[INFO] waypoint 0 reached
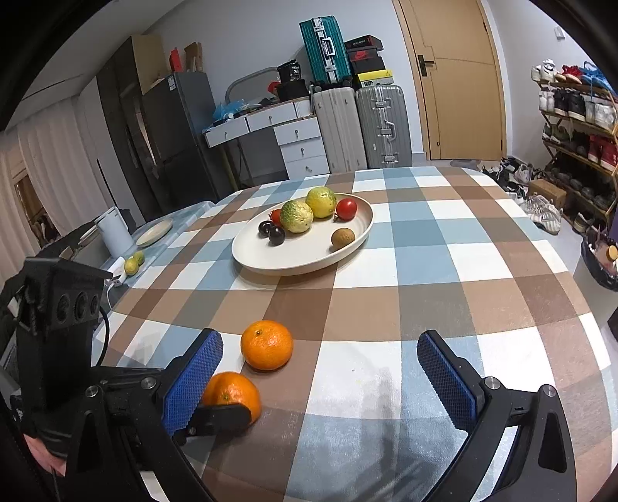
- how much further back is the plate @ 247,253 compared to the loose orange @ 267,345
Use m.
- 0.150 meters
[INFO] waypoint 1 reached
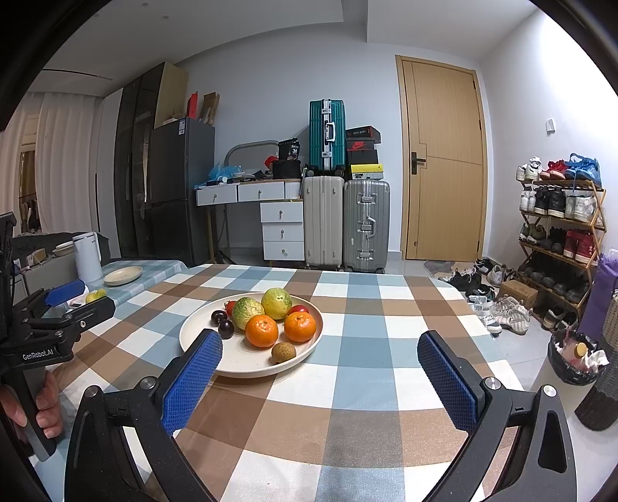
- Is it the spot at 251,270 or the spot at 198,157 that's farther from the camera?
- the spot at 198,157
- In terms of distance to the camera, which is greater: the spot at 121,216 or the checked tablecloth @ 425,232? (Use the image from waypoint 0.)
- the spot at 121,216
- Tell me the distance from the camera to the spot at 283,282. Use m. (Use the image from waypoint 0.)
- 0.267 meters
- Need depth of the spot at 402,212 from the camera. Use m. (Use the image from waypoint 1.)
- 2.146 meters
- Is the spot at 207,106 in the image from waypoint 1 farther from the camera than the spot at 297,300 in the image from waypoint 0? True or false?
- true
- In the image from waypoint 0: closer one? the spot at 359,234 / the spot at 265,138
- the spot at 359,234
